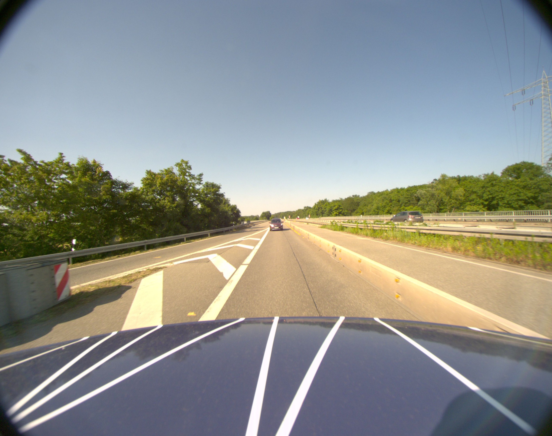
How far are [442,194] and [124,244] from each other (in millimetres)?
68385

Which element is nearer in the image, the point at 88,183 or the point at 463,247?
the point at 463,247

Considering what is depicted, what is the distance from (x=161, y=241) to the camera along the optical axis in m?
14.8

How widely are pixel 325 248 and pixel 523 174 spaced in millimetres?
77460

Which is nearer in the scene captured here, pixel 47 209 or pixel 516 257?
pixel 516 257

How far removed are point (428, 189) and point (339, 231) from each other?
165 feet

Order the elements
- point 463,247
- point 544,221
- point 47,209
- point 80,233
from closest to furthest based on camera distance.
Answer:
point 463,247, point 47,209, point 80,233, point 544,221

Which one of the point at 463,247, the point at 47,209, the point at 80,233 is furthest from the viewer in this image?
the point at 80,233

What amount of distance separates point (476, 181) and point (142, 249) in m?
79.1

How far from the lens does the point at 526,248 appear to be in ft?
19.5

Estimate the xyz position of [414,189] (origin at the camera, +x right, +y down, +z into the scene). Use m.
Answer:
(49.15, -10.89, 69.30)

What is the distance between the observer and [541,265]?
4.84 metres

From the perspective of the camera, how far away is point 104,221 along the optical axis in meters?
16.4

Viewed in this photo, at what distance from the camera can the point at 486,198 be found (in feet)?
152

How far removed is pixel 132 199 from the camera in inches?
651

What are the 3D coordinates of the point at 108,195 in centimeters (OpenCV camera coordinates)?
(-1359, -200, 1563)

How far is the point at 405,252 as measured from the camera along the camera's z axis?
8.79m

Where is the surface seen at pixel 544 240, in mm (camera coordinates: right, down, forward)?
(7298, 564, 5289)

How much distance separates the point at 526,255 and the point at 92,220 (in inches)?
835

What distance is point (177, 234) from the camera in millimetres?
19266

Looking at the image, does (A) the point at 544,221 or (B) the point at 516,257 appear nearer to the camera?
(B) the point at 516,257

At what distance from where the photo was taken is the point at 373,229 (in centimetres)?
1428

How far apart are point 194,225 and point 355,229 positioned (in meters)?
17.9
